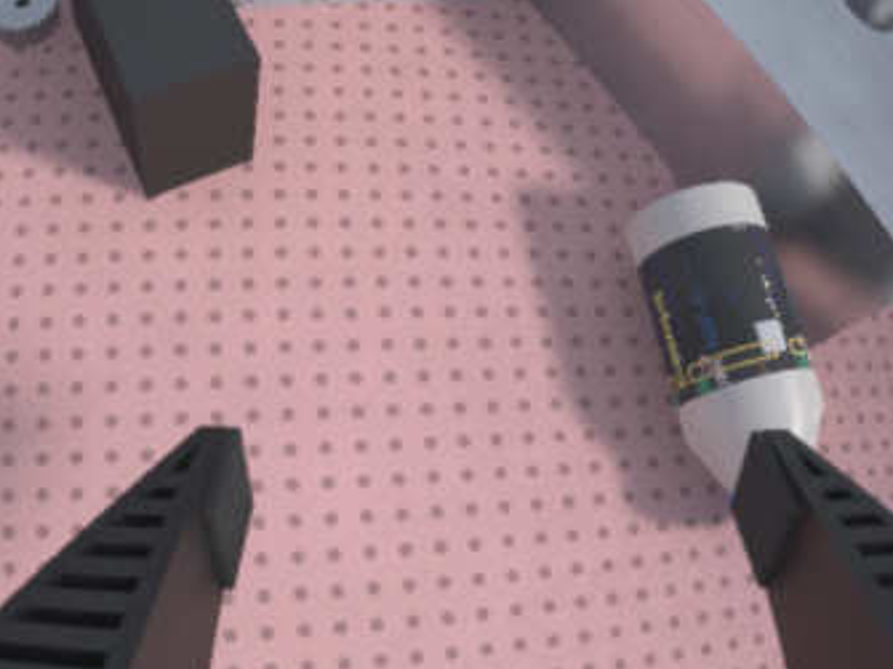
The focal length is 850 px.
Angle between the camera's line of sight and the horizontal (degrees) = 65
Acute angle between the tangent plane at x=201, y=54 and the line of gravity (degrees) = 90
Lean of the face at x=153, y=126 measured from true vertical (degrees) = 0
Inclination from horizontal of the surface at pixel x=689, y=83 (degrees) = 90
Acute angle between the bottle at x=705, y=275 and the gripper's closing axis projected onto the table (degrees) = 77
